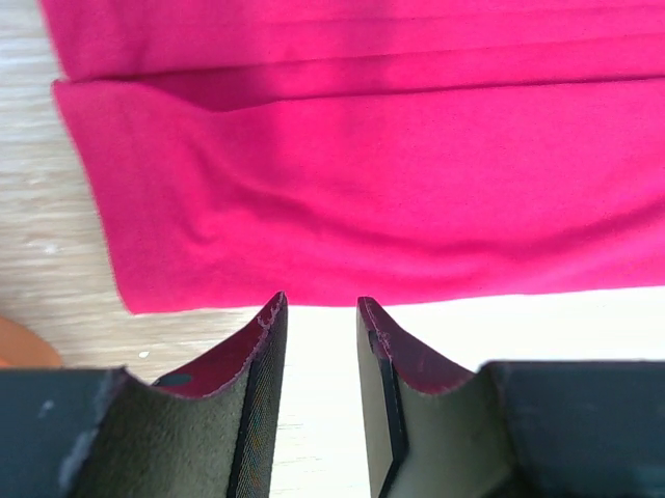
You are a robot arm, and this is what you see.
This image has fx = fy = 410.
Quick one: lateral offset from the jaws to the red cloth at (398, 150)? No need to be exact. Maybe 3 cm to the right.
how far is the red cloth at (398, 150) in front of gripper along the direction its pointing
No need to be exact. Approximately 6 cm.
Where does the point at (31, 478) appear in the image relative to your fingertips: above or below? In the image, the point at (31, 478) is below the fingertips.
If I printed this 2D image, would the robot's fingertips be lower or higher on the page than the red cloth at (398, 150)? The robot's fingertips are lower in the 2D image.
